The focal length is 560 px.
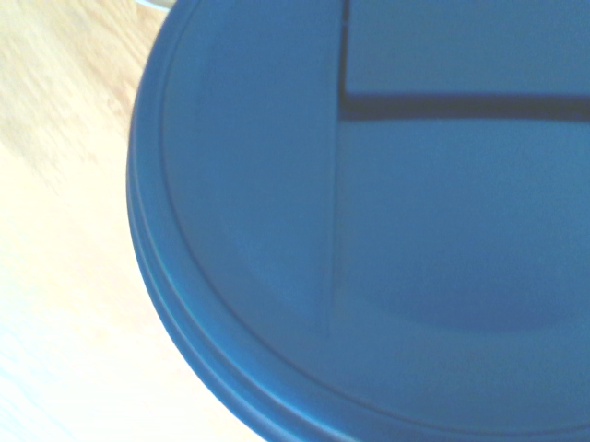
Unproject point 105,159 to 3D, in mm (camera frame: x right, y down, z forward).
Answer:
(-106, -35, 315)

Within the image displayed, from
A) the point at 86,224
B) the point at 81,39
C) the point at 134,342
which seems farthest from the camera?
the point at 134,342

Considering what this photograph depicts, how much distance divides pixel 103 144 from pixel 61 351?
15.4 centimetres

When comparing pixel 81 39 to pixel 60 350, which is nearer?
pixel 81 39

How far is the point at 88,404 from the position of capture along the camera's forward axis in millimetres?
410

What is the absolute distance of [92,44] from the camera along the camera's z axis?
11.11 inches

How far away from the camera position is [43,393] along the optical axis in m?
0.393

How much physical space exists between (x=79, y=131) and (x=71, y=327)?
13.9cm

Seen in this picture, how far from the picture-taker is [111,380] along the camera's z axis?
0.404 meters

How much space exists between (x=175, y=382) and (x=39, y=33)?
263 mm

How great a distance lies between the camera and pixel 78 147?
30.7cm

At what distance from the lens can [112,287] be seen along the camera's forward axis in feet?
1.186

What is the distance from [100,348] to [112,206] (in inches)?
4.44

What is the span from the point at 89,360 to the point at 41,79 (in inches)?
7.78

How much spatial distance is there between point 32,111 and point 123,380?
20.8 cm

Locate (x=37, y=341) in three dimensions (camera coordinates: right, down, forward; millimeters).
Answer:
(-168, 78, 367)

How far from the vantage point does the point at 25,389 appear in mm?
386

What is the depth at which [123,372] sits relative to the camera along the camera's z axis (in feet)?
1.322

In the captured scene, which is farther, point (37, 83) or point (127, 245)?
point (127, 245)

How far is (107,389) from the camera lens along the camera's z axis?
0.408 metres

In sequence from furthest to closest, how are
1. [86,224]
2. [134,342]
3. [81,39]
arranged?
1. [134,342]
2. [86,224]
3. [81,39]

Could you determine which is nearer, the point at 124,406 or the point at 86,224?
the point at 86,224

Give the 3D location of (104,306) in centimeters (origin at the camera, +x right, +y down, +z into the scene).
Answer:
(-12.4, 5.5, 36.8)
